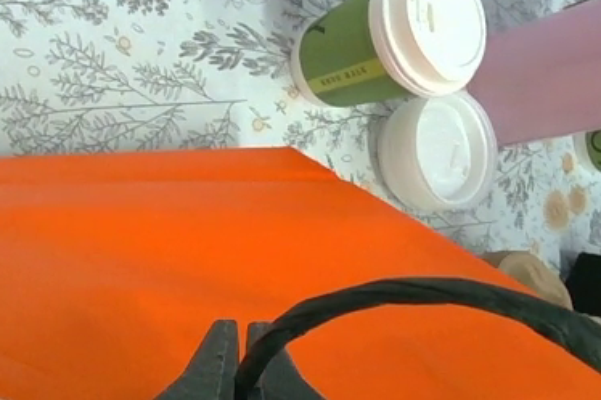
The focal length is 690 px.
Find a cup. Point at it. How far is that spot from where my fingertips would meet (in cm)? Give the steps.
Where the fingertips would meet: pixel (247, 327), depth ≈ 14.9 cm
Cup: pixel (392, 47), depth ≈ 40.9 cm
Forward = object depth − fingertip depth = 40.9 − 14.9 = 26.0 cm
Right of the fingertips ≈ 8.2 cm
Down from the fingertips ≈ -13.3 cm
Distance = √(forward² + right² + down²) = √(26.0² + 8.2² + (-13.3)²) = 30.3 cm
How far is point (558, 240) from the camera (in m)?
0.681
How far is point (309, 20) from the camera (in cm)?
51.8
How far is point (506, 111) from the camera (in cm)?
59.6
